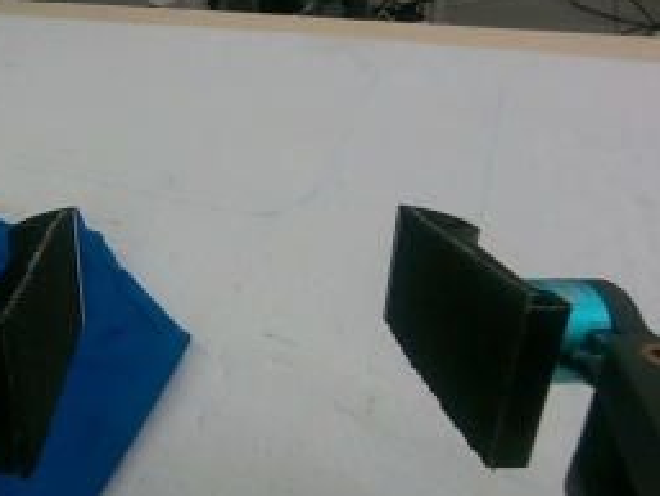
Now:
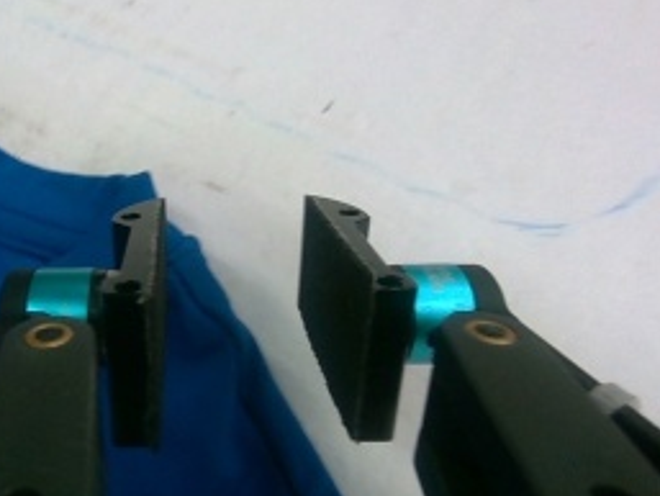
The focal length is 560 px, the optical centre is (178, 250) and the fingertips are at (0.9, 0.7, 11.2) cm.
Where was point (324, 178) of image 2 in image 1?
[168, 211]
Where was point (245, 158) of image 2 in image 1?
[129, 208]
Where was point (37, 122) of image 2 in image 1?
[20, 209]
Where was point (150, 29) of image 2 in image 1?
[77, 161]
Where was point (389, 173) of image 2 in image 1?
[199, 204]
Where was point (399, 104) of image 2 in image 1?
[204, 175]
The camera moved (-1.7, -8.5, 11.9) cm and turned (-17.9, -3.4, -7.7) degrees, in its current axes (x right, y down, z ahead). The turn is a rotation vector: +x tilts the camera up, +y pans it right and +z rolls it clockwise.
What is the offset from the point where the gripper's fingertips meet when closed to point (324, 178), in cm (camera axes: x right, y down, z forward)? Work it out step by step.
Match in image 1: (168, 211)
Lens distortion: small
Without the rotation = (168, 211) rotated by (17.9, 3.4, 7.7) degrees = (220, 27)
Shift in y = 27 - 178 = -151 px
Pixels from centre = 27 - 250 = -223 px
Depth = (focal length * move down - pixels from centre * move ahead) / shift = (560 * (-8.5) - (-223) * 11.9) / (-151) = (-4760 - (-2653.7)) / (-151) = -2106.3 / (-151) = 13.9 cm
Right of the camera = (x - centre x) * depth / focal length = (324 - 178) * 13.9 / 560 = 3.6 cm
Down from the camera = (y - centre y) * depth / focal length = (178 - 250) * 13.9 / 560 = -1.8 cm
From the fingertips = (right, down, depth) - fingertips = (3.6, -1.8, 13.9) - (0.9, 0.7, 11.2) = (2.7, -2.5, 2.7) cm
Between the fingers? no
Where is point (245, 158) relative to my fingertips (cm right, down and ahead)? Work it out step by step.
Match in image 1: (129, 208)
Lens distortion: small
Without the rotation = (129, 208) rotated by (17.9, 3.4, 7.7) degrees = (179, 18)
Shift in y = 18 - 158 = -140 px
Pixels from centre = 18 - 250 = -232 px
Depth = (focal length * move down - pixels from centre * move ahead) / shift = (560 * (-8.5) - (-232) * 11.9) / (-140) = (-4760 - (-2760.8)) / (-140) = -1999.2 / (-140) = 14.3 cm
Right of the camera = (x - centre x) * depth / focal length = (245 - 178) * 14.3 / 560 = 1.7 cm
Down from the camera = (y - centre y) * depth / focal length = (158 - 250) * 14.3 / 560 = -2.3 cm
From the fingertips = (right, down, depth) - fingertips = (1.7, -2.3, 14.3) - (0.9, 0.7, 11.2) = (0.8, -3.0, 3.1) cm
Between the fingers? no
